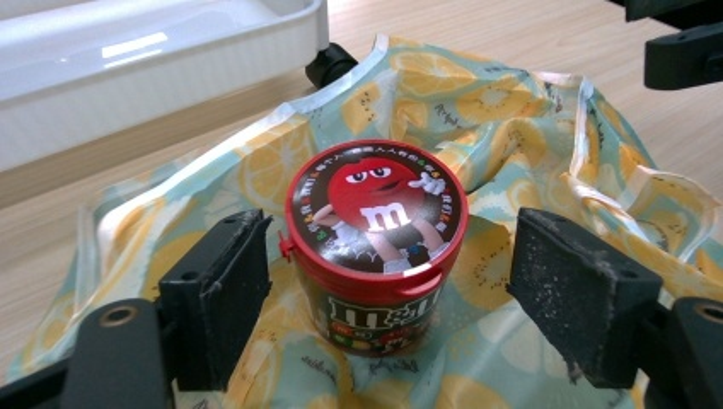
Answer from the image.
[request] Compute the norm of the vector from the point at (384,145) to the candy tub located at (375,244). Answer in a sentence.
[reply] Taking depth into account, the point at (384,145) and the candy tub located at (375,244) are 46 millimetres apart.
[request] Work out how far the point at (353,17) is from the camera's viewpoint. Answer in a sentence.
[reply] From where the picture was taken, the point at (353,17) is about 412 millimetres away.
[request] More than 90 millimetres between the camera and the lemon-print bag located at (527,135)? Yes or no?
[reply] yes
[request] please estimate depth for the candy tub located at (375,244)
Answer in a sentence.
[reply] From the viewpoint of this photo, the candy tub located at (375,244) is 116 millimetres away.
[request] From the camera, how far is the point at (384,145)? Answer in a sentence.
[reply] From where the picture was taken, the point at (384,145) is about 144 millimetres away.
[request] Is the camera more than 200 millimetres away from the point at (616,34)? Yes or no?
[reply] yes
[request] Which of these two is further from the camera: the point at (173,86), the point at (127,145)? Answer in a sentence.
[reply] Out of the point at (173,86) and the point at (127,145), the one further from the camera is the point at (127,145).
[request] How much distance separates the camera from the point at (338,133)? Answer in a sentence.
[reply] From the lens, the point at (338,133) is about 174 millimetres away.
